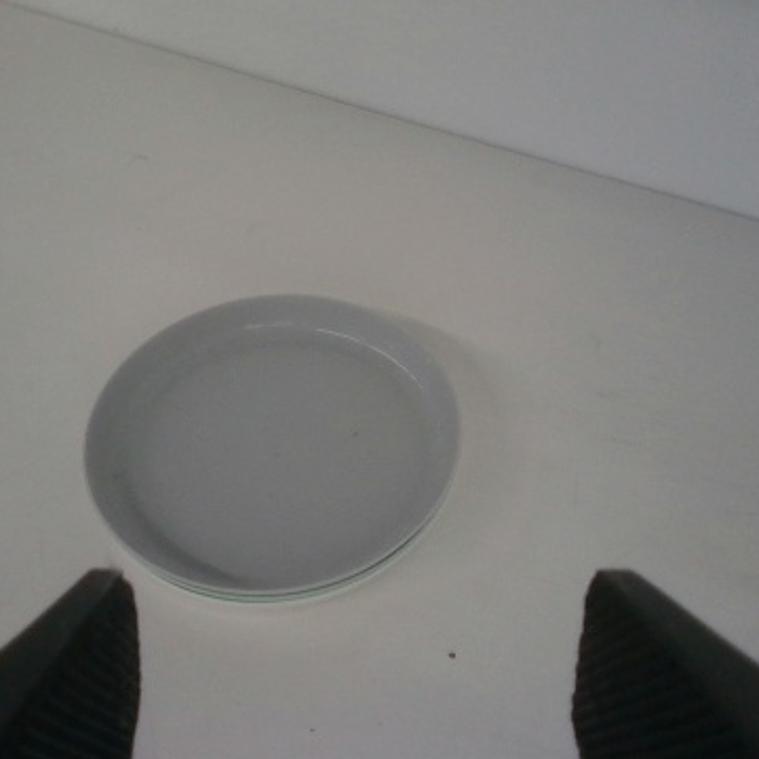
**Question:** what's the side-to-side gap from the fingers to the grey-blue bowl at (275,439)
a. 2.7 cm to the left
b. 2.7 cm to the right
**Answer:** a.

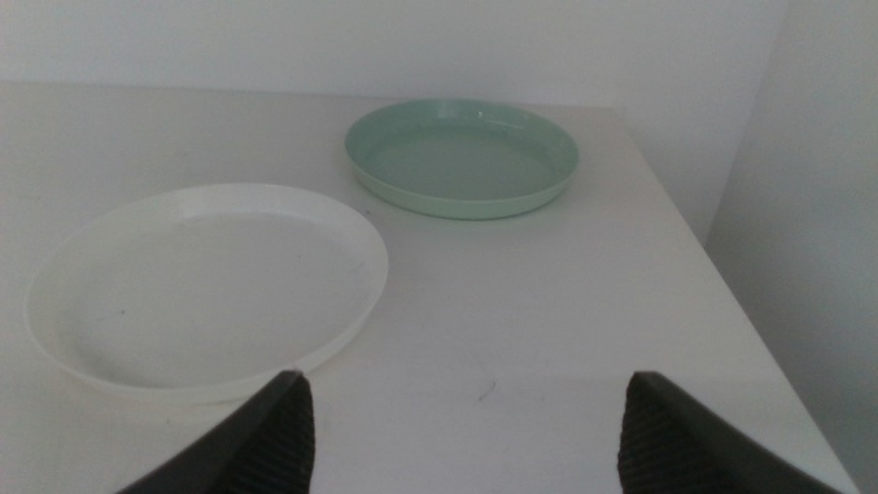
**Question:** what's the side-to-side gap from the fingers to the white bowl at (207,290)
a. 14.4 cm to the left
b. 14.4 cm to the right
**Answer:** a.

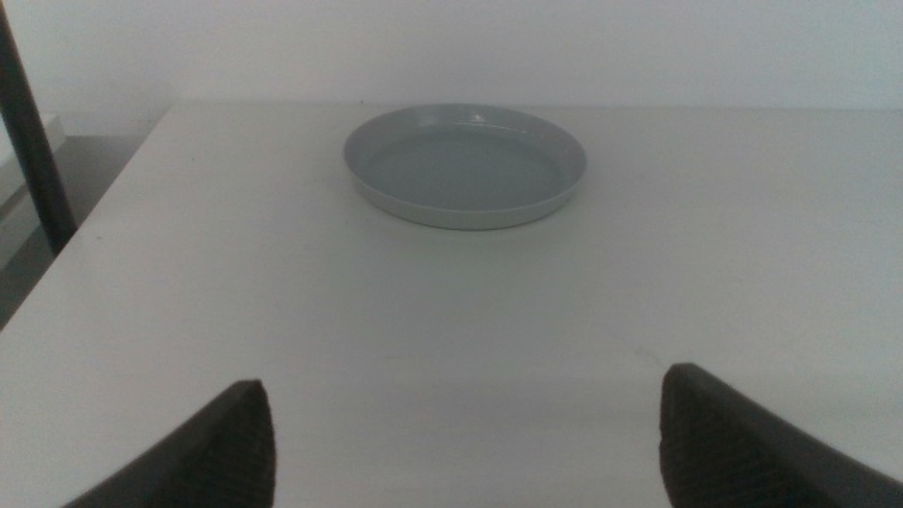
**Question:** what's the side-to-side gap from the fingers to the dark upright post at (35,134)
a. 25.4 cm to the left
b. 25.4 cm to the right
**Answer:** a.

